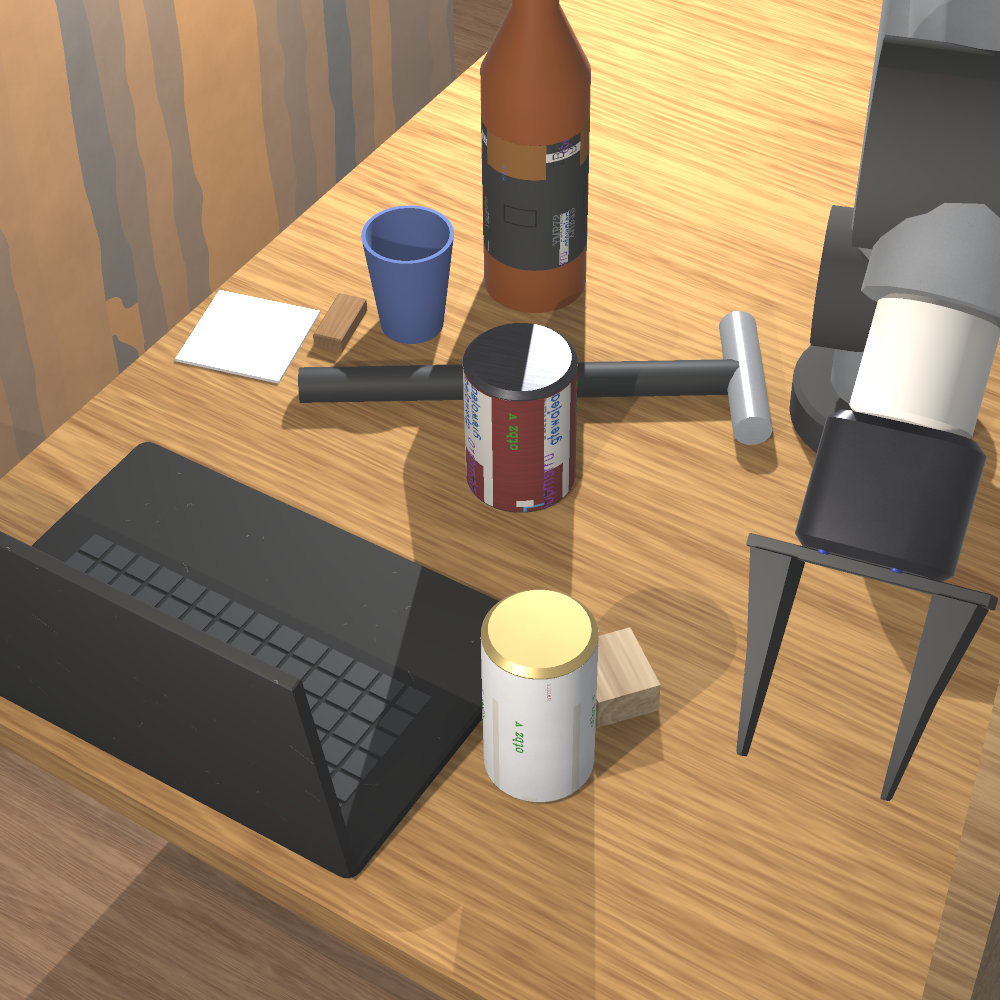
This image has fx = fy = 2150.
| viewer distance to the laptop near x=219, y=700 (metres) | 1.13 |
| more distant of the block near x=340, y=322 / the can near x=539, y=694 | block |
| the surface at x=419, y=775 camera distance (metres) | 1.27 |
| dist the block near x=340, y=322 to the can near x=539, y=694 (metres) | 0.45 |
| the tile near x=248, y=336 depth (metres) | 1.56 |
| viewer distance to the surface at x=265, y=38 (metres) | 2.07 |
